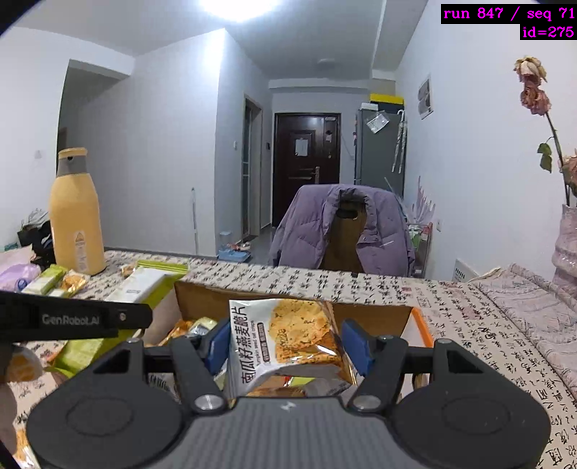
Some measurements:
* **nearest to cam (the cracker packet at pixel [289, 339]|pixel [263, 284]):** The cracker packet at pixel [289, 339]
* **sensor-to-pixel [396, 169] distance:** 2.67 m
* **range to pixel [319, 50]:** 2.70 m
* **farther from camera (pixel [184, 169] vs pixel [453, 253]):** Pixel [184, 169]
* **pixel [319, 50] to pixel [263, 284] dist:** 3.58 m
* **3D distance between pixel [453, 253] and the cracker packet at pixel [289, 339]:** 1.57 m
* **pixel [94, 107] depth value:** 2.51 m
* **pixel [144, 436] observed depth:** 0.04 m
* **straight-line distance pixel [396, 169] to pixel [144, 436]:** 3.07 m
